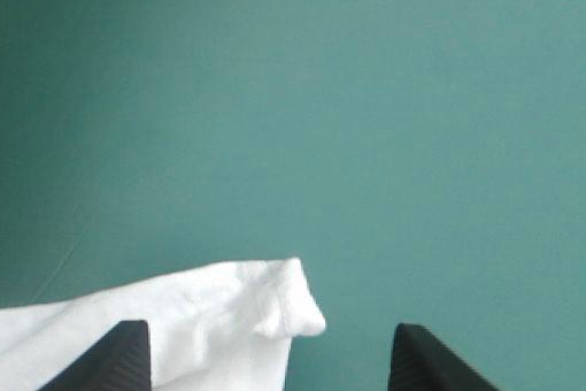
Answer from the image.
- fingertip-to-white cloth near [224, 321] distance: 7.4 centimetres
